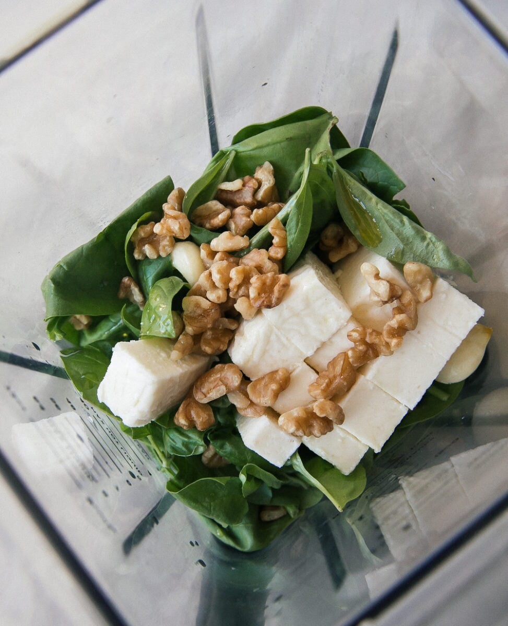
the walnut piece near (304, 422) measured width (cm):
1.1
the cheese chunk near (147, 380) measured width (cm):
2.8
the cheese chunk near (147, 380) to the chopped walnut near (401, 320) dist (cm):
9.1
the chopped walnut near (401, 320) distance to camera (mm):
296
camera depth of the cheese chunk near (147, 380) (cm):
29.3
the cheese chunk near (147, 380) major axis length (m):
0.042
